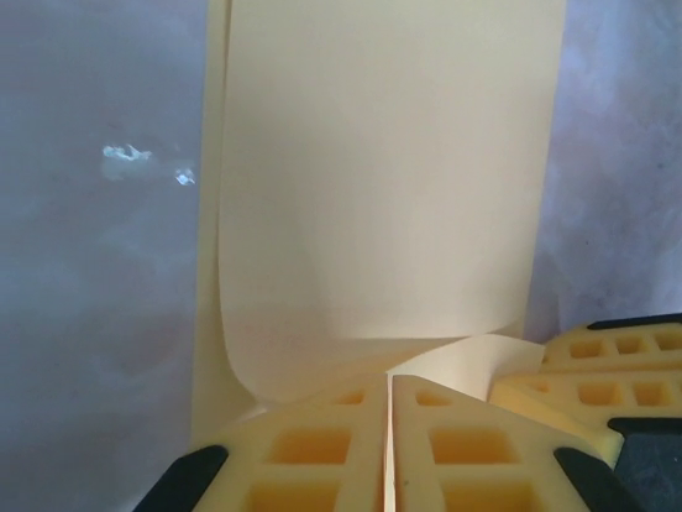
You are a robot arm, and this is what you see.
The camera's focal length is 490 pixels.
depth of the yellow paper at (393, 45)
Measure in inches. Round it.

Its depth is about 4 inches.

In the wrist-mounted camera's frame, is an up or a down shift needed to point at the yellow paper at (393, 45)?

Looks like up.

